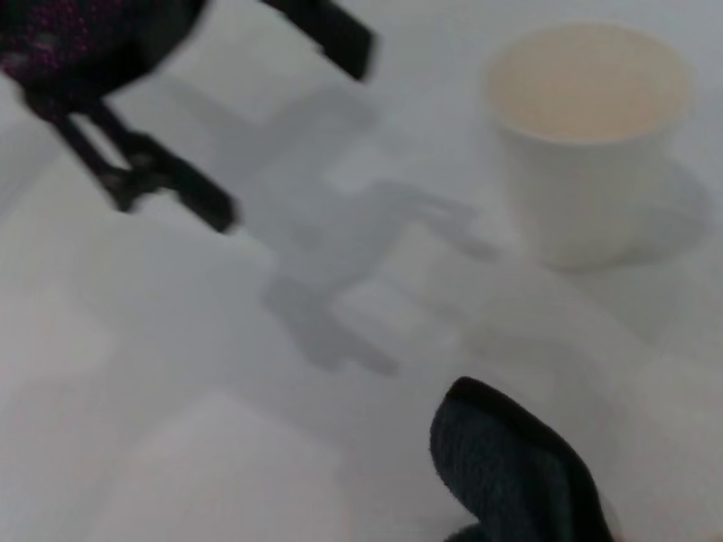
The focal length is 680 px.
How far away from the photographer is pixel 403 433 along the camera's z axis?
10.74 inches

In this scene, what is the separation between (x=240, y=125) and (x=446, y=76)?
0.410 feet

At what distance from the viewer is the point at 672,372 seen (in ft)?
0.889

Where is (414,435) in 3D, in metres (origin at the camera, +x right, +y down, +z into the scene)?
(0.018, 0.065, 0.272)

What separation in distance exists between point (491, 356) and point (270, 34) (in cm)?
28.1

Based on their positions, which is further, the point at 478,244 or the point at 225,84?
the point at 225,84

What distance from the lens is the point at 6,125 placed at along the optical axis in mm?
440

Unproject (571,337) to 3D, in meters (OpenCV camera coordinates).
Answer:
(0.084, 0.027, 0.287)

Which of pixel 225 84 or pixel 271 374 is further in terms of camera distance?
pixel 225 84

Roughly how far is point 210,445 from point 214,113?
8.47 inches

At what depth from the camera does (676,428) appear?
257mm

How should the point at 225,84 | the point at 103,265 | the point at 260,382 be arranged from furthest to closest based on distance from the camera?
the point at 225,84 > the point at 103,265 > the point at 260,382

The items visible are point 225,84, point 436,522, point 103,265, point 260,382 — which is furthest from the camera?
point 225,84

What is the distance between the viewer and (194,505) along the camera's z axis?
0.269 metres

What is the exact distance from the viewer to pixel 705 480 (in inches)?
9.62

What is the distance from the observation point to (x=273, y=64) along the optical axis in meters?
0.435

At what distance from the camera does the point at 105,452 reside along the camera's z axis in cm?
28.9

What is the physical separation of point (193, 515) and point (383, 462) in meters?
0.076

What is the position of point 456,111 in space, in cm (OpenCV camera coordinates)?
(4.9, -9.0, 38.2)

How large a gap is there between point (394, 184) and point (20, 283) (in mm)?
200

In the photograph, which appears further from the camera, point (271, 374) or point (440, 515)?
point (271, 374)

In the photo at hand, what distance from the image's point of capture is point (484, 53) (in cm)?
40.9

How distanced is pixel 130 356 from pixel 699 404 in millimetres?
242
